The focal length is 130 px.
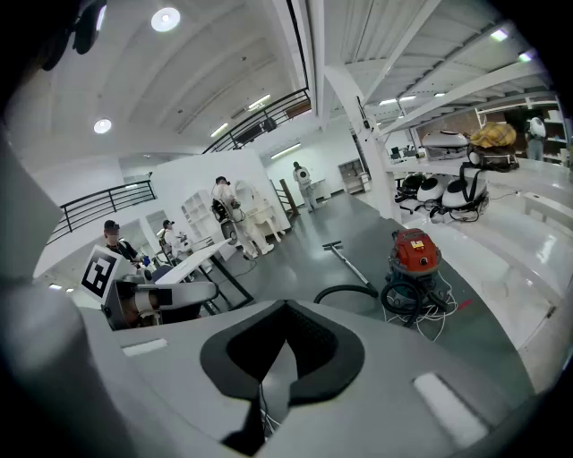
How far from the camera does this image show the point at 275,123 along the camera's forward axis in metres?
3.610

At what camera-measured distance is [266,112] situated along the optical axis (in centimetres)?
346.2

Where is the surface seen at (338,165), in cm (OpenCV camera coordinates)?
(193.1, -246.6, 453.9)

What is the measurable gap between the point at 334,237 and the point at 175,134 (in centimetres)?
642.7

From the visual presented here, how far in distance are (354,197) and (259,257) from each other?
3.000 metres

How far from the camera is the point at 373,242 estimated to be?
4.708ft

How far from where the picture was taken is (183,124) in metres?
3.578

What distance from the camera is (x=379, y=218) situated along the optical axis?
1.853 m

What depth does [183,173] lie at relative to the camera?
2809mm

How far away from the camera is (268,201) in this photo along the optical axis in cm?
292.7

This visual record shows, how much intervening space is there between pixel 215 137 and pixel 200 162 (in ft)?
7.784

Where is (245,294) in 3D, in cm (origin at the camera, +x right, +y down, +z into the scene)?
(-45.2, 70.1, 139.0)

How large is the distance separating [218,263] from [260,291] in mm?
644

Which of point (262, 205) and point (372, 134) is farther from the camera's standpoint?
point (262, 205)

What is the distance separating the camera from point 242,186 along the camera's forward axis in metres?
2.815

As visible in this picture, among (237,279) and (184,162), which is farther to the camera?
(184,162)

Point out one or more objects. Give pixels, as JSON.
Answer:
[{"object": "vacuum cleaner", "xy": [414, 255]}]

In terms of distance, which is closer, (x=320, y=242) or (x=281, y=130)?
(x=320, y=242)
